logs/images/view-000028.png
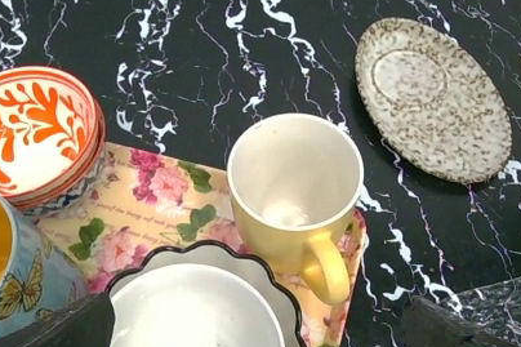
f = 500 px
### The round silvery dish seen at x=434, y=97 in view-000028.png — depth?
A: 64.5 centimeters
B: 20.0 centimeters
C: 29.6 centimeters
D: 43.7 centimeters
D: 43.7 centimeters

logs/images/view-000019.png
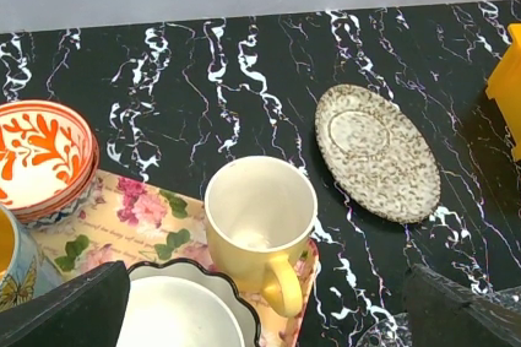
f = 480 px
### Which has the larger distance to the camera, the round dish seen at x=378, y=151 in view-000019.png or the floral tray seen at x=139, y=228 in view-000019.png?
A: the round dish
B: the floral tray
A: the round dish

